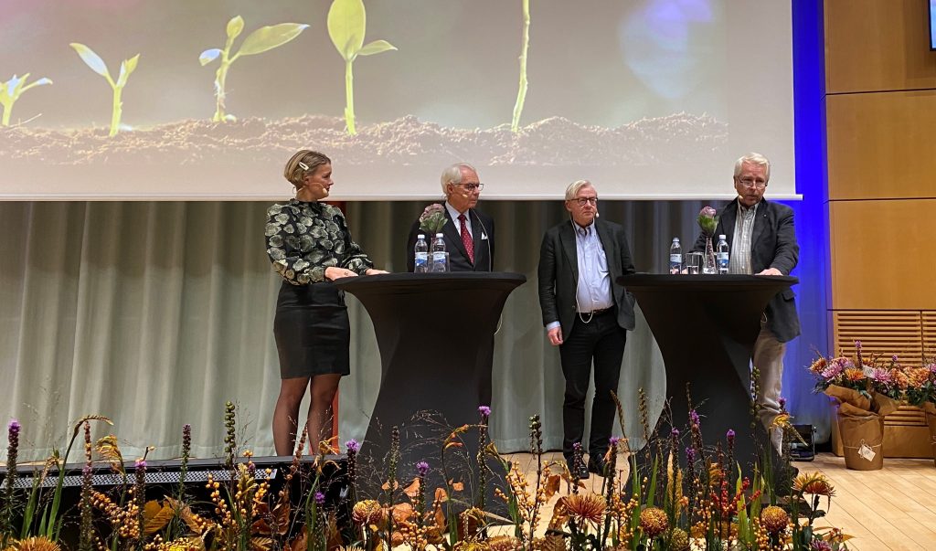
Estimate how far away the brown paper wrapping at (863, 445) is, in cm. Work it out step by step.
Opposite edges: (860, 415), (860, 470)
Physical span ≈ 26.4 cm
Span in pixels = 470 − 415 = 55 px
Focal length ≈ 700 px
Depth = focal length × physical span / span in pixels = 700 × 26.4 / 55 = 336.0 cm
